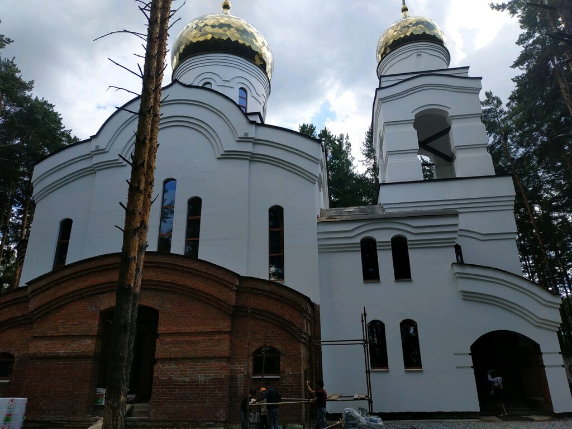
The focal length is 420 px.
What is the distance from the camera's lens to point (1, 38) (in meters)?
19.2

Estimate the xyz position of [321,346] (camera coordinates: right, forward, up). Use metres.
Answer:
(0.87, 10.41, -3.25)

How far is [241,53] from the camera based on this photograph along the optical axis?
17578 mm

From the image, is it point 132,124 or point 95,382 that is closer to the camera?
point 95,382

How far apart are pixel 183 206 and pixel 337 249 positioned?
4.47 m

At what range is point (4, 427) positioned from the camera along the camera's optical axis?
7758 millimetres

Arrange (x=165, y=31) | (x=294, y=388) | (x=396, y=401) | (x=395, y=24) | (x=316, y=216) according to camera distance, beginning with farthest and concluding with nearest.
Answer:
(x=395, y=24)
(x=316, y=216)
(x=396, y=401)
(x=294, y=388)
(x=165, y=31)

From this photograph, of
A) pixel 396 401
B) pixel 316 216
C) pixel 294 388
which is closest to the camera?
pixel 294 388

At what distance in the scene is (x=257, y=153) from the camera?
483 inches

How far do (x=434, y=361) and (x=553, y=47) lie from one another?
12.4 meters

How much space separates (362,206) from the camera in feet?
47.3

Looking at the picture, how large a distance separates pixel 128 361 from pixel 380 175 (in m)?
13.8

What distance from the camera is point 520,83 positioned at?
55.2 feet

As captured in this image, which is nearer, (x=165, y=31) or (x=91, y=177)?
(x=165, y=31)

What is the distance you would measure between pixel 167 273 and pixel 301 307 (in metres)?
2.94

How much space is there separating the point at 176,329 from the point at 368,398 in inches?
166

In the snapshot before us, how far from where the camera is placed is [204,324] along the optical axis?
8.60 m

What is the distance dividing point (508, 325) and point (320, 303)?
14.9 ft

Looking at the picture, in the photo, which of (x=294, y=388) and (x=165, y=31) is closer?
(x=165, y=31)

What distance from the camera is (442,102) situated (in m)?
14.6

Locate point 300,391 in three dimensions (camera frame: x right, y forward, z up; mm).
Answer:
(279, 8312, -3467)

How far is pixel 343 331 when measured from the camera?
10.6 metres

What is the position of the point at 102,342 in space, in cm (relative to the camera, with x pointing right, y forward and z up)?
(-391, 902, -273)
